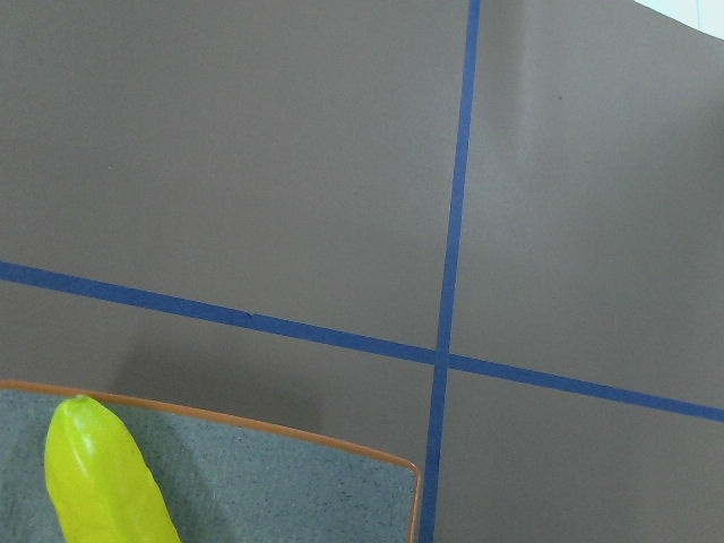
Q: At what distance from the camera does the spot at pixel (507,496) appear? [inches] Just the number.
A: 14
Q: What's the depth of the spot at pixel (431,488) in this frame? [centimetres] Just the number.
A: 34
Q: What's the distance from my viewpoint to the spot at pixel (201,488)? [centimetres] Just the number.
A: 25
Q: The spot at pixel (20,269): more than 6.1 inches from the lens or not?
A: yes
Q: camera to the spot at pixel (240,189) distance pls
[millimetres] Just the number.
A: 347
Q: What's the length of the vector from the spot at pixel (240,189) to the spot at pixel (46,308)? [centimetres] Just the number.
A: 13
